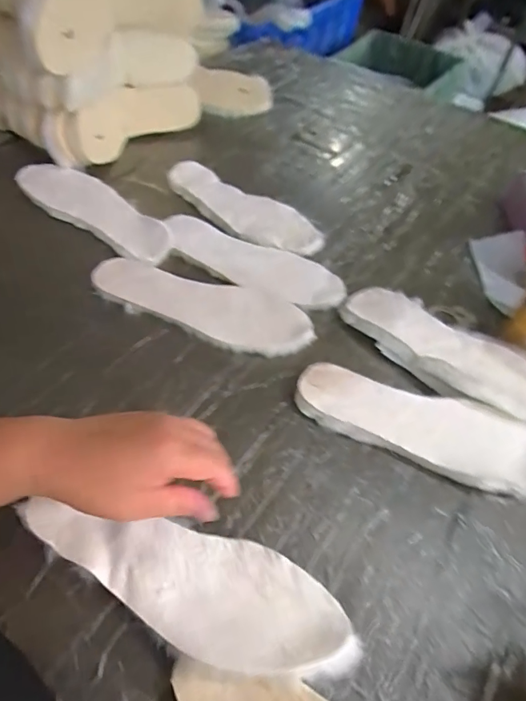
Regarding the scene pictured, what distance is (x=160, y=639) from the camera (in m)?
0.304

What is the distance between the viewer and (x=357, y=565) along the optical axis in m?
0.374

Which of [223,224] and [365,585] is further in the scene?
[223,224]

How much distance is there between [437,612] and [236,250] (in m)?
0.478

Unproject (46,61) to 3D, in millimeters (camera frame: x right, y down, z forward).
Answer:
(-262, -349, 526)

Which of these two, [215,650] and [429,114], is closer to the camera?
[215,650]

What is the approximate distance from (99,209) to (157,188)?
0.108m

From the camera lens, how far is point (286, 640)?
0.306 m

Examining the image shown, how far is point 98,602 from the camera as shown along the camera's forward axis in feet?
1.080

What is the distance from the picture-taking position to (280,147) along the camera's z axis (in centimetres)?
82.7

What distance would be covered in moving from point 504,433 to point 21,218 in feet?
2.183

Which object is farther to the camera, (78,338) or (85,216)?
(85,216)

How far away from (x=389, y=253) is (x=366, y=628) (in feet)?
1.650

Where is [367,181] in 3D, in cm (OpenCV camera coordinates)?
(18.5, -29.9, 77.7)

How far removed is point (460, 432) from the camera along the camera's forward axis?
1.461ft

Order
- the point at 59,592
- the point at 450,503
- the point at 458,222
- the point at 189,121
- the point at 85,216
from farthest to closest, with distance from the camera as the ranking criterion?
the point at 189,121 → the point at 458,222 → the point at 85,216 → the point at 450,503 → the point at 59,592

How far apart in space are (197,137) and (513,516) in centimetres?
74.4

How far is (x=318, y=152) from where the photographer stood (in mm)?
814

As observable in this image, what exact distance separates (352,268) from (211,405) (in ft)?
1.009

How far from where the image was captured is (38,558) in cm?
34.3

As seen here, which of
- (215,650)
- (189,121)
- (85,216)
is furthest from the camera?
(189,121)

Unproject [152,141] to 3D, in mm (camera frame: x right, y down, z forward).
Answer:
(-196, -371, 772)

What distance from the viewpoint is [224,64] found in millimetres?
1017
